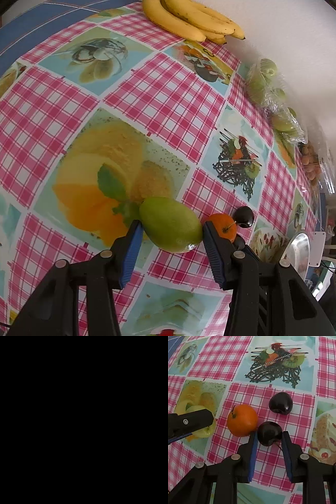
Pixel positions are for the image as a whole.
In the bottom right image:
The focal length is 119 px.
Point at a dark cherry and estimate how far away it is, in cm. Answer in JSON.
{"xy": [270, 432], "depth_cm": 11.4}
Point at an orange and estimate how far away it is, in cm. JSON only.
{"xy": [242, 420], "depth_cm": 11.8}
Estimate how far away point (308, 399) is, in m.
0.14
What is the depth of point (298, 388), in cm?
14.9
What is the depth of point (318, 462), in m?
0.07
